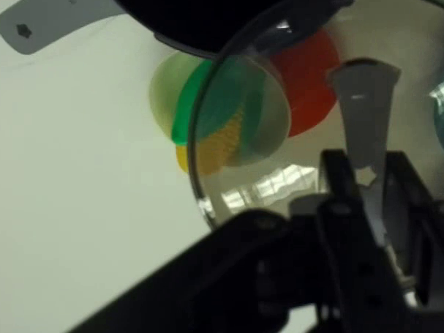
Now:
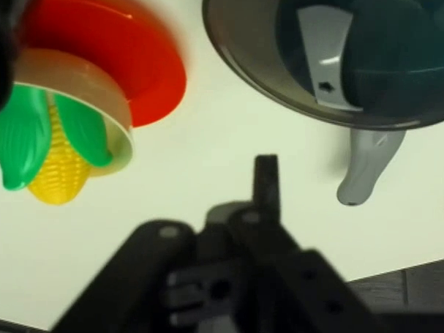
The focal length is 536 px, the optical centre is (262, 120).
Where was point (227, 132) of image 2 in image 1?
hidden
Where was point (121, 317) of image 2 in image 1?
on the gripper
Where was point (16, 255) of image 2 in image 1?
[35, 263]
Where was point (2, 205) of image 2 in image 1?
[68, 199]
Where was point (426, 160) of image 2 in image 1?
out of view
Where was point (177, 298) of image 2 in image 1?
on the gripper
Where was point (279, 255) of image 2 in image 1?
on the gripper
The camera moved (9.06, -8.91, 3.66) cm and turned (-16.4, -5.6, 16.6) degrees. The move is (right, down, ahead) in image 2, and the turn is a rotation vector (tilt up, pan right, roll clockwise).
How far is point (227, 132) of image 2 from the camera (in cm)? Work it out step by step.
In image 1: hidden, so can't triangulate
Depth by eye ≈ 30.6 cm
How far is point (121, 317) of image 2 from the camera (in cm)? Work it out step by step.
In image 1: it moves with the camera, so can't triangulate
Depth by eye ≈ 9.2 cm
